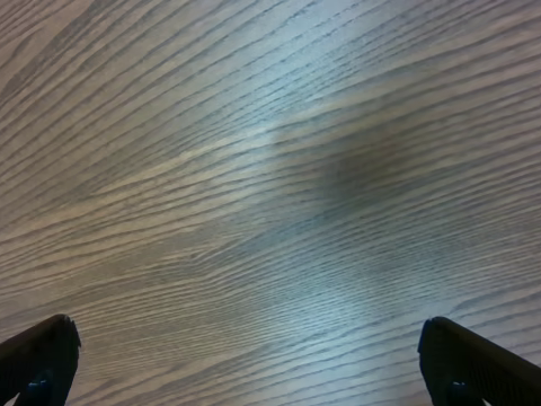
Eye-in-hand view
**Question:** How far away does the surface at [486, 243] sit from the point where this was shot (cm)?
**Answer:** Approx. 24.2 centimetres

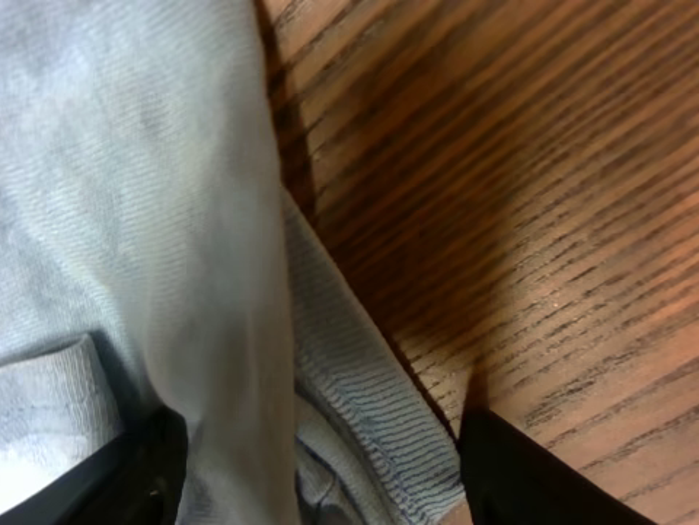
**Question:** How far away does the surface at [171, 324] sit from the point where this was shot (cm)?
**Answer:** Approx. 8.2 centimetres

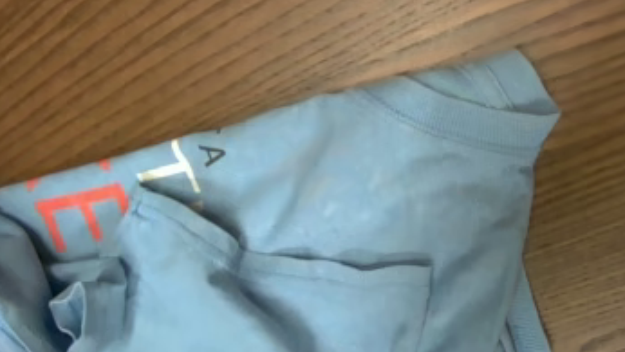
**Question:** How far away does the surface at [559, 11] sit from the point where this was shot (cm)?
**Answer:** Approx. 24.9 centimetres

